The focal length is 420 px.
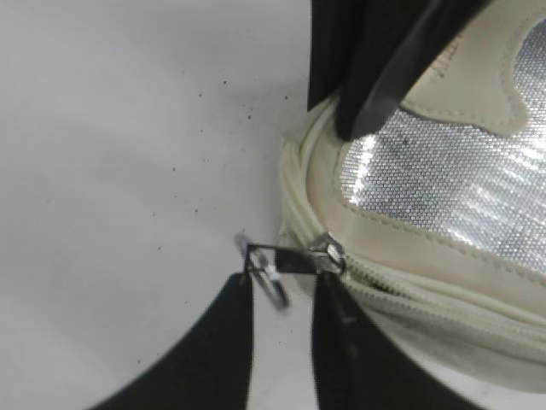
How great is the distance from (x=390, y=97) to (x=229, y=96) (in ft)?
0.687

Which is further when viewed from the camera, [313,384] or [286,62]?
[286,62]

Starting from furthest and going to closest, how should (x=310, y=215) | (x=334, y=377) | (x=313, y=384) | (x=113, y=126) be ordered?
(x=113, y=126), (x=313, y=384), (x=310, y=215), (x=334, y=377)

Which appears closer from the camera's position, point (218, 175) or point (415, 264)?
point (415, 264)

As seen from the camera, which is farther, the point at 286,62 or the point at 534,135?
the point at 286,62

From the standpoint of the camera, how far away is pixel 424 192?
134 mm

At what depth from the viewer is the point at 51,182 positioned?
29.4cm

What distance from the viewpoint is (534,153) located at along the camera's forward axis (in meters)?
0.136

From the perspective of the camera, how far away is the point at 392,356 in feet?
0.253

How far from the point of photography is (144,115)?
12.19 inches

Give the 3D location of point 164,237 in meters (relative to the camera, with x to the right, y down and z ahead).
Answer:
(-0.073, 0.031, 0.282)

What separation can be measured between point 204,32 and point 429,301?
0.279 metres

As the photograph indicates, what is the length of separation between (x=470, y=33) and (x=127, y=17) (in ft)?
0.907

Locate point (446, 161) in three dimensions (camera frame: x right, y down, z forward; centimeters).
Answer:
(5.6, -1.0, 13.6)

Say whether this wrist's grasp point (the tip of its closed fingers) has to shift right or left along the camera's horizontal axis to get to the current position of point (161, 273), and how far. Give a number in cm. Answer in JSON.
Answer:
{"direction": "left", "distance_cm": 7.5}

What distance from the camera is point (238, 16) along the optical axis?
336 millimetres

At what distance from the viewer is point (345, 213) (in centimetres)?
12.9

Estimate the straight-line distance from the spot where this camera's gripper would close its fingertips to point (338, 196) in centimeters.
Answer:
3.6

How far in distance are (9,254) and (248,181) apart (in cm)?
16.5

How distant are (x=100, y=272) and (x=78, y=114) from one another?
0.119 meters

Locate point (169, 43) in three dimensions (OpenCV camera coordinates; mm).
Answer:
(-81, -114, 328)

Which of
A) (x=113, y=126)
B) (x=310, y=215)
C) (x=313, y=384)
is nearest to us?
(x=310, y=215)

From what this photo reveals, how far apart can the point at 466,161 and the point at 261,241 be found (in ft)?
0.546

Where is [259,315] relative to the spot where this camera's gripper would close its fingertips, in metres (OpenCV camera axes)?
(-0.011, 0.047, 0.146)

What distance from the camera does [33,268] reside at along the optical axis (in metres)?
0.277

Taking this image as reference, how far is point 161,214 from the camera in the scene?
28.7 cm

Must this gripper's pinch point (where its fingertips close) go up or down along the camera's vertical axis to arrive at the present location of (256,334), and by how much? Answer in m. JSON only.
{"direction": "down", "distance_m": 0.058}
